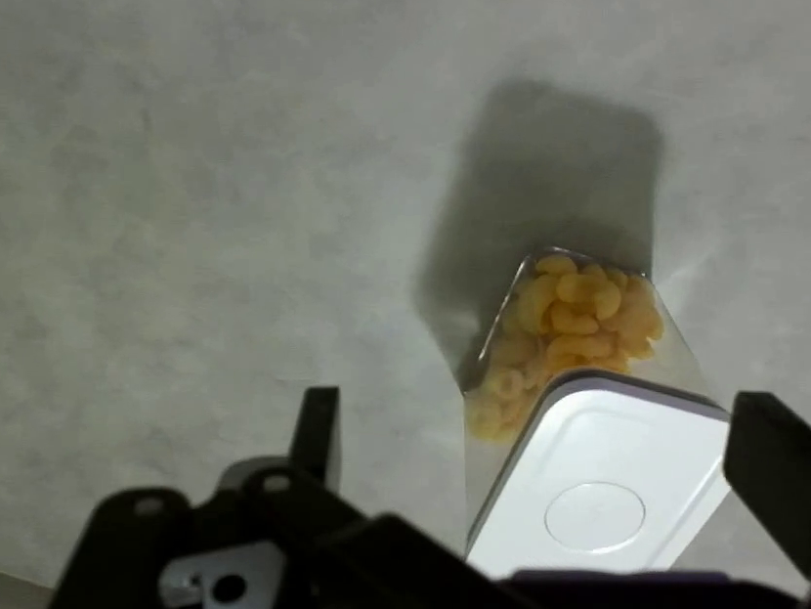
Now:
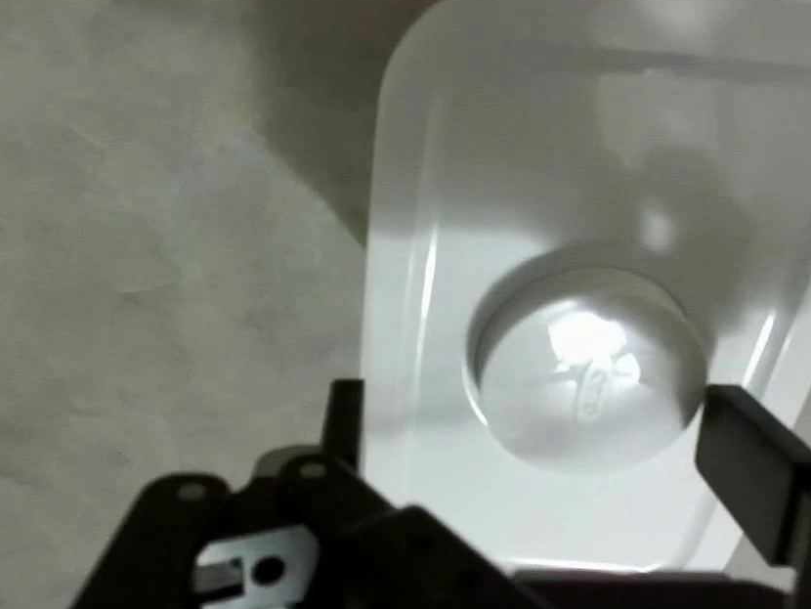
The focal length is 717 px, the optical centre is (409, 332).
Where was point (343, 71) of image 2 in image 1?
[458, 294]
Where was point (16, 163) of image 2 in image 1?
[239, 298]
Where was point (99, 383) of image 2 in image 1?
[242, 425]
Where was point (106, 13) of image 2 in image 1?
[329, 237]
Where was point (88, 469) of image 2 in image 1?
[213, 474]
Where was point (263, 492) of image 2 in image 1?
on the gripper
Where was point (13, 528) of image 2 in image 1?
hidden
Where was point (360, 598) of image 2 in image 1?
on the gripper
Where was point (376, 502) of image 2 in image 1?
on the gripper
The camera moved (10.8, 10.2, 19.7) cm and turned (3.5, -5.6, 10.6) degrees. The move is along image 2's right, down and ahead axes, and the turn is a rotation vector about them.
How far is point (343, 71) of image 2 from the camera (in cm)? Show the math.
Match in image 1: (458, 294)
Lens distortion: small
With the camera's turn undone = (458, 294) rotated by (-3.5, 5.6, -10.6) degrees = (525, 322)
Disparity in y = 322 - 71 = 251 px
Pixels from centre = 322 - 332 = -10 px
Depth = (focal length * move down - pixels from centre * move ahead) / disparity = (717 * 10.2 - (-10) * 19.7) / 251 = (7313.4 - (-197)) / 251 = 7510.4 / 251 = 29.9 cm
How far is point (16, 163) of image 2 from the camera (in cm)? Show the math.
Match in image 1: (239, 298)
Lens distortion: small
With the camera's turn undone = (239, 298) rotated by (-3.5, 5.6, -10.6) degrees = (312, 367)
Disparity in x = 312 - 16 = 296 px
Pixels from centre = 312 - 409 = -97 px
Depth = (focal length * move right - pixels from centre * move ahead) / disparity = (717 * 10.8 - (-97) * 19.7) / 296 = (7743.6 - (-1910.9)) / 296 = 9654.5 / 296 = 32.6 cm
